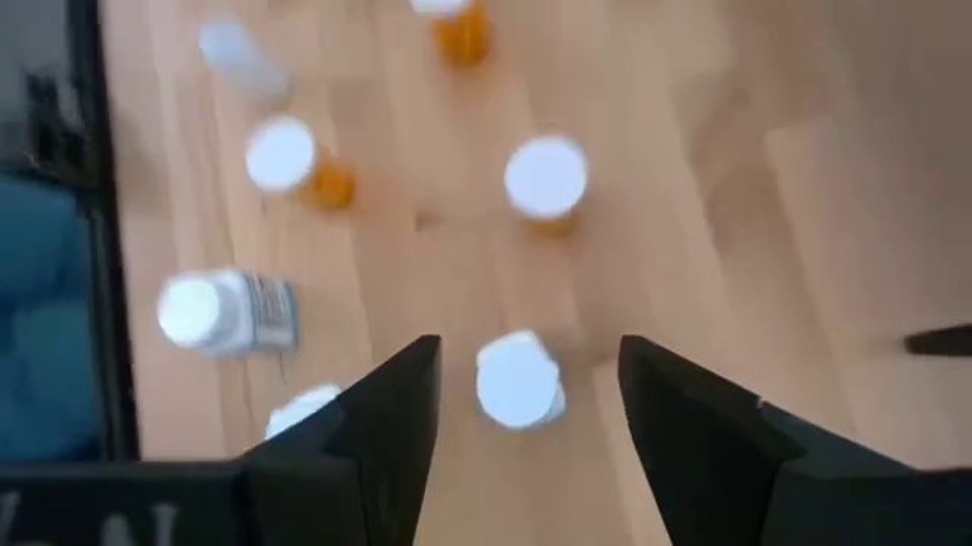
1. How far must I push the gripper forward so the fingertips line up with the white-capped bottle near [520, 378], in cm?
I'd say 10.7cm.
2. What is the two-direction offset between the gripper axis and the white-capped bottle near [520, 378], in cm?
The gripper should go 0.6cm right and 7.2cm down.
